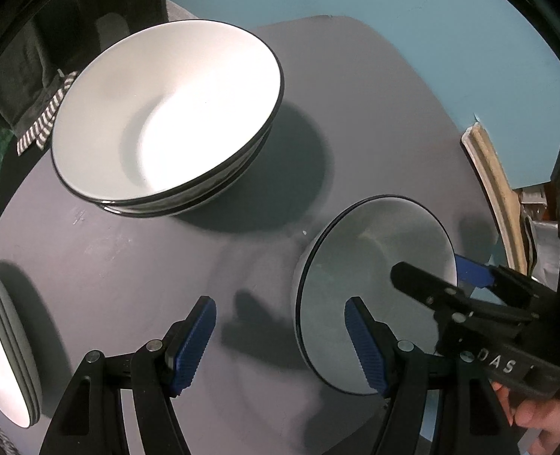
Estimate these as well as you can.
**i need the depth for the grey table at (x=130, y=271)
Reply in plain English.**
Looking through the camera, the grey table at (x=130, y=271) is about 12.6 centimeters away.

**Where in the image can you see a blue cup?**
I don't see the blue cup anywhere in the frame.

